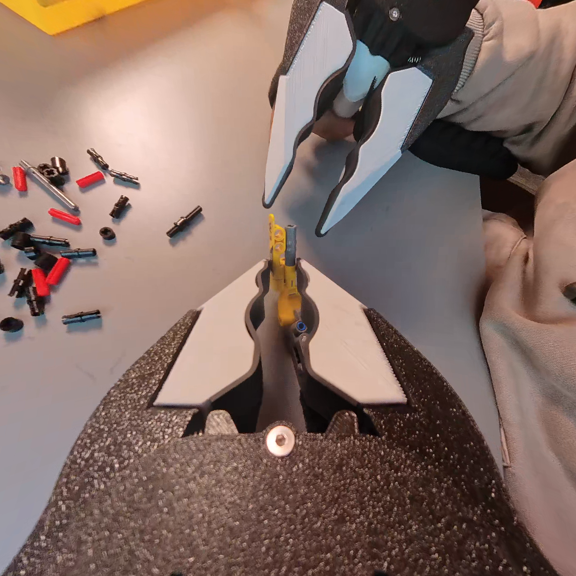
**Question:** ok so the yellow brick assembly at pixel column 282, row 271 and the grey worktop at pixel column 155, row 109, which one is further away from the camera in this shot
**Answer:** grey worktop

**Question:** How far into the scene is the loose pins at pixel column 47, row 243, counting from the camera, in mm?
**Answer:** 139

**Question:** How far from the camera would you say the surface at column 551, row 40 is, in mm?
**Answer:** 221

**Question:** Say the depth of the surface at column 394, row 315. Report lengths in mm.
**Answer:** 191

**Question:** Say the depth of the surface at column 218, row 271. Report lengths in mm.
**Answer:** 165

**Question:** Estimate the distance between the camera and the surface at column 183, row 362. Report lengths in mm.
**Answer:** 74

